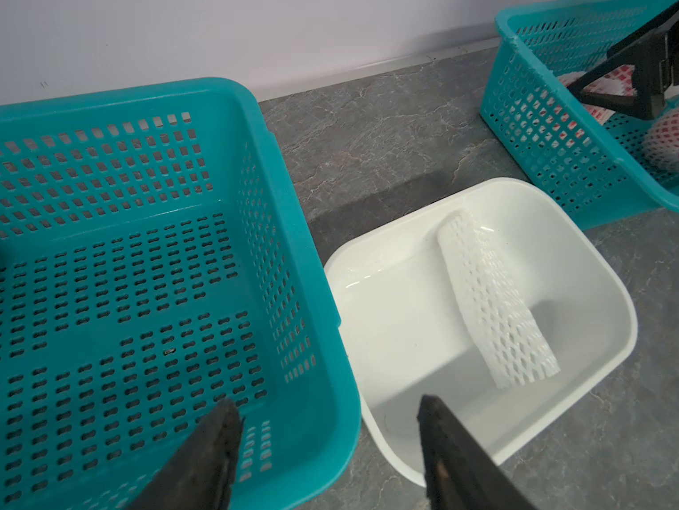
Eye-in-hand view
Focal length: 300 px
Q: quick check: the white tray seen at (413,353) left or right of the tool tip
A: Should be right.
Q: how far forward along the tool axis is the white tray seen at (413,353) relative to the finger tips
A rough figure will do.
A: Approximately 0.14 m.
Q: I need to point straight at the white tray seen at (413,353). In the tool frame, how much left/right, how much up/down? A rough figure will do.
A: You'd move 0.08 m right and 0.11 m down.
